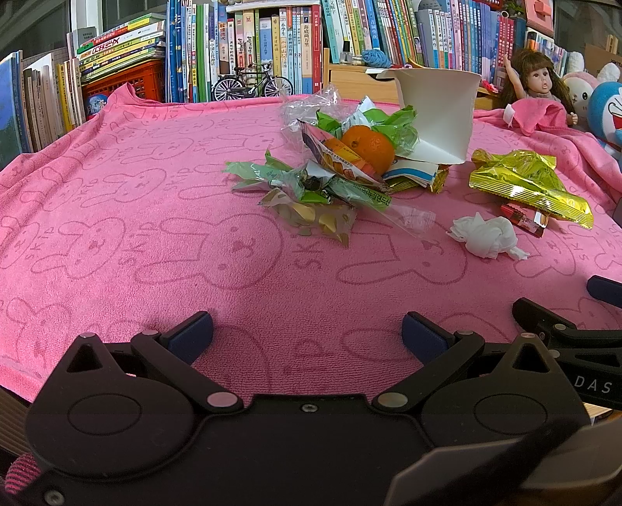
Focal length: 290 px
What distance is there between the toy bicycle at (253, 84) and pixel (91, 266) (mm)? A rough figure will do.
533 millimeters.
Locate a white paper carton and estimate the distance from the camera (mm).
(439, 113), 249 millimeters
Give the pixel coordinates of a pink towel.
(117, 218)
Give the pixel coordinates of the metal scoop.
This image doesn't seem to have a metal scoop in it.
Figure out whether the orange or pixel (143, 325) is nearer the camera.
Pixel (143, 325).
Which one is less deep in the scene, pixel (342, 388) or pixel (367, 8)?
Pixel (342, 388).
